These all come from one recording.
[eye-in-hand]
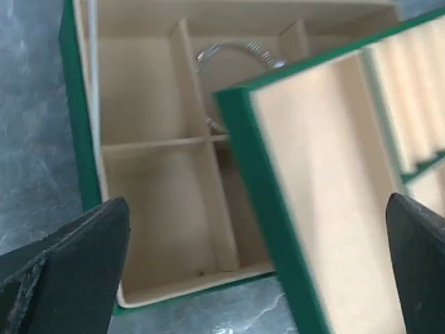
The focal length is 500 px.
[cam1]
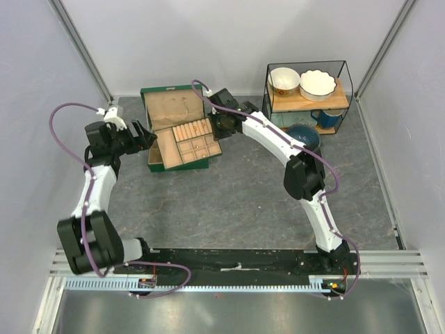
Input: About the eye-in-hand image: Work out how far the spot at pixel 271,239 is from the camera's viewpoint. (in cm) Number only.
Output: 20.6
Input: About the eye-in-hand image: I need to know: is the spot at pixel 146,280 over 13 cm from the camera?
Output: yes
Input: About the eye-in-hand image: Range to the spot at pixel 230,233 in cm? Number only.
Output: 30.2
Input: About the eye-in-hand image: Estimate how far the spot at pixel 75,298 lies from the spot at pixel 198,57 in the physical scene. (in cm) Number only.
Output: 25.6
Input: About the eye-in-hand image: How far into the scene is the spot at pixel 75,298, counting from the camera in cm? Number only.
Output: 11.0
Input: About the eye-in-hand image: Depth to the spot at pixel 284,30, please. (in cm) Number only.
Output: 35.5
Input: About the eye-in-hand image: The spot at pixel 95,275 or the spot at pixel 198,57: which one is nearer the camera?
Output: spot at pixel 95,275
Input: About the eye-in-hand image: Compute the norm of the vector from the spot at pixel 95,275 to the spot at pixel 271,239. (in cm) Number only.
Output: 9.8
